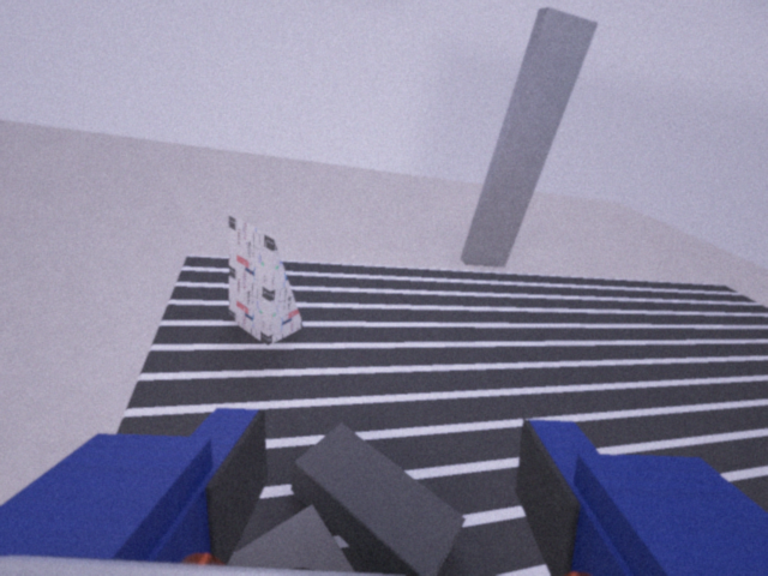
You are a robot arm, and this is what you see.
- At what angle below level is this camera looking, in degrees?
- About 29 deg.
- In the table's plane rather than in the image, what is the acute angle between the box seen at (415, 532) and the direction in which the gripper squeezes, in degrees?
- About 34 deg.
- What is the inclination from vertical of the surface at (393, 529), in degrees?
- About 90 deg.
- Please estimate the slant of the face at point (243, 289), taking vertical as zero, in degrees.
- About 0 deg.
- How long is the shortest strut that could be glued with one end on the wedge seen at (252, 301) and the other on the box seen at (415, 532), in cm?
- About 13 centimetres.
